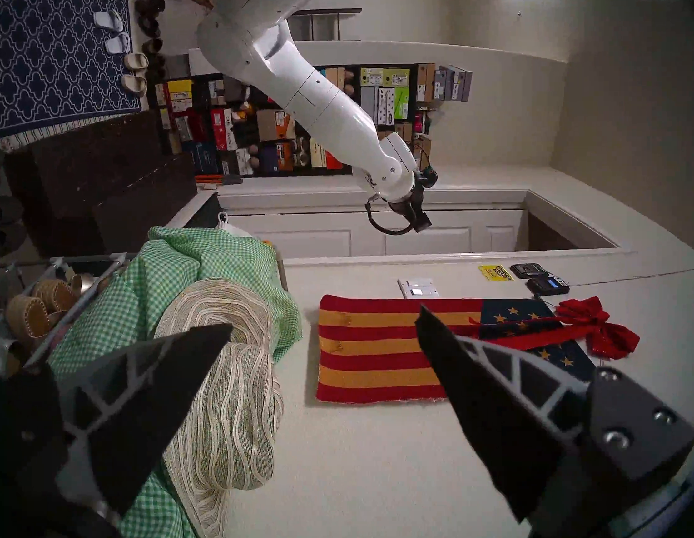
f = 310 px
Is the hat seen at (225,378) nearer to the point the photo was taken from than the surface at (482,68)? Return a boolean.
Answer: true
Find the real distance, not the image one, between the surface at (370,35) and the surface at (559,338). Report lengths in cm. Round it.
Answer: about 415 centimeters
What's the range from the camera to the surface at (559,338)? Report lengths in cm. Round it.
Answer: about 80 centimeters
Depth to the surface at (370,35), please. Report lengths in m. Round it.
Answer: about 3.48 meters
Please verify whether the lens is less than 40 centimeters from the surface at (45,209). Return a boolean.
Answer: false
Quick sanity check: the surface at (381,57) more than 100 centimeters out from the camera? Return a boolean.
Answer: true
